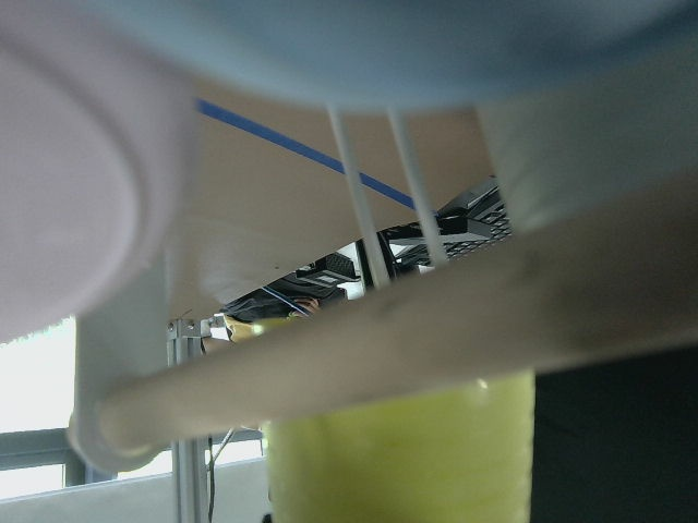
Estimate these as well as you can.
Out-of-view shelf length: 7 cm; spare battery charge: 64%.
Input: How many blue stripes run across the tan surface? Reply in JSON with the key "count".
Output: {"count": 1}
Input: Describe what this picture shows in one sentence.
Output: A tilted, blurry close-up shows a pale rod crossing in front of a yellow-green object, with pink and blue rounded objects near the camera and a tan surface, black equipment and a bright window behind.
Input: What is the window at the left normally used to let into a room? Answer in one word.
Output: Light
Input: Of the point at (x=299, y=496) and the dowel seen at (x=383, y=339), which lies nearer to the camera?
Output: The dowel seen at (x=383, y=339).
Input: What's the camera's distance to the point at (x=676, y=93)?
Output: 2.9 inches.
Input: Does the gap between the lens and the point at (x=445, y=28) exceed 7 inches? True or false?
Output: False.
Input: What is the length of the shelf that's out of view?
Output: 7 cm
